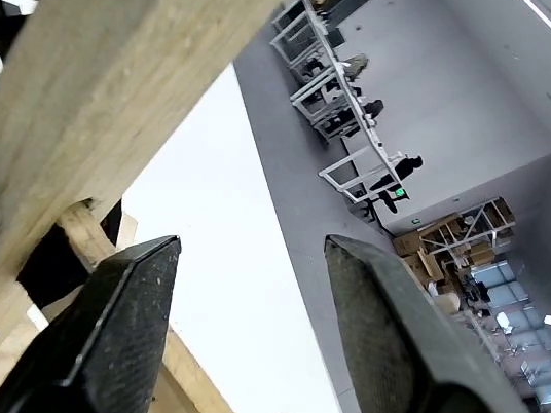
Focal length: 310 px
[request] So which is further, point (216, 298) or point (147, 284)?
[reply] point (216, 298)
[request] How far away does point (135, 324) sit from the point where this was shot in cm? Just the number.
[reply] 6.5
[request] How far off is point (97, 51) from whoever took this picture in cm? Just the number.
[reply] 6.1
